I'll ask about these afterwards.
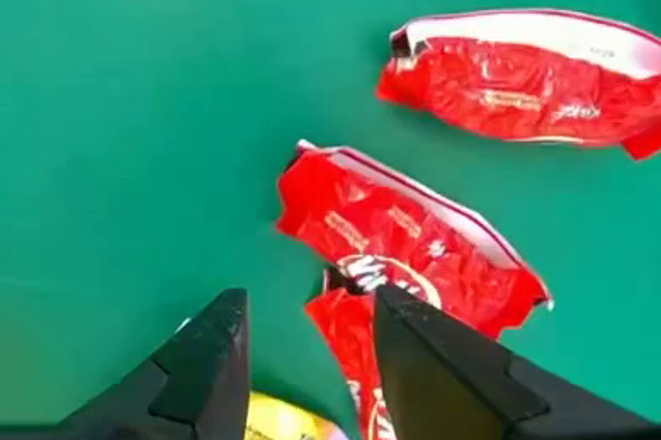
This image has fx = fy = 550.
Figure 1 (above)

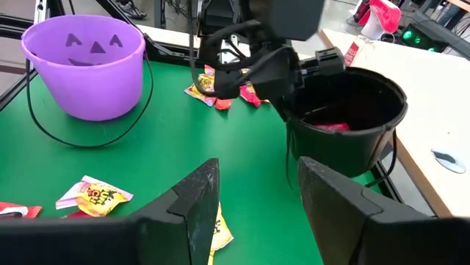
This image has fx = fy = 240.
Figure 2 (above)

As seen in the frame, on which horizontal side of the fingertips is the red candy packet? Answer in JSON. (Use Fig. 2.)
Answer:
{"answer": "left"}
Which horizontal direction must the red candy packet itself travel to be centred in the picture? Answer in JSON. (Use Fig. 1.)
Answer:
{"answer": "left"}
